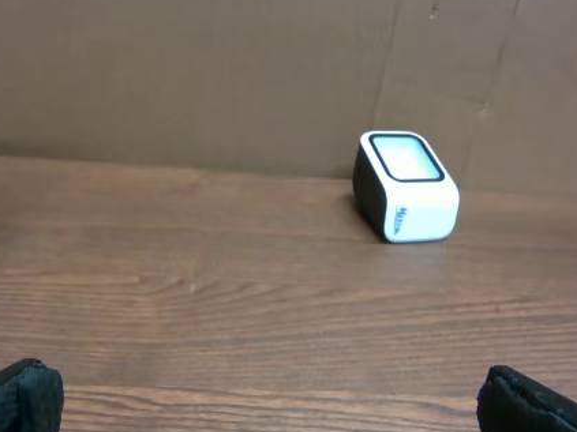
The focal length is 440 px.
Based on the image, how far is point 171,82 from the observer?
57.4 cm

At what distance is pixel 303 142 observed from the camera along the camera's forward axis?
2.031 feet

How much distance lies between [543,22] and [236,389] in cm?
56.4

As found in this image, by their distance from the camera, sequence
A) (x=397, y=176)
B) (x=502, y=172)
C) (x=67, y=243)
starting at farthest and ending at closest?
(x=502, y=172)
(x=397, y=176)
(x=67, y=243)

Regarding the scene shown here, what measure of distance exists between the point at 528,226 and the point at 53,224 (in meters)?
0.559

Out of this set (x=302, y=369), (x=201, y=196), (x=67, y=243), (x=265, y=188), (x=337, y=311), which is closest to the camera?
(x=302, y=369)

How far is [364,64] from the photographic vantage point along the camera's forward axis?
0.575 m

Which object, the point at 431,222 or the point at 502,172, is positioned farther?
the point at 502,172

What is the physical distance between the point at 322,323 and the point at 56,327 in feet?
0.680

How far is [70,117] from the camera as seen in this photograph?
1.930ft

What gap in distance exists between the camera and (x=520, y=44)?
1.879 feet

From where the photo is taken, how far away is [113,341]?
31.9cm

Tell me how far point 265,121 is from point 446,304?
336 millimetres

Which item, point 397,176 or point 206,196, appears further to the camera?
point 206,196

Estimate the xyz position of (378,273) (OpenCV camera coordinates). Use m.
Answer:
(0.088, 0.056, 0.439)

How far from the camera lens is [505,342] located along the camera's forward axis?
1.215 ft

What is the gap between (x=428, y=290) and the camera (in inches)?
16.63

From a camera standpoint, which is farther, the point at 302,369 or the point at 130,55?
the point at 130,55

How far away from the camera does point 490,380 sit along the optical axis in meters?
0.095

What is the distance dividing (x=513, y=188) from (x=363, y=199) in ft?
0.907

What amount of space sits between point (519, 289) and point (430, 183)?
0.453ft

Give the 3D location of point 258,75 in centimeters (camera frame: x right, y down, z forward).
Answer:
(-4.0, -18.1, 57.5)

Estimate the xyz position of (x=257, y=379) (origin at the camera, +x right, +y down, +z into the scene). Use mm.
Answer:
(-22, 114, 305)
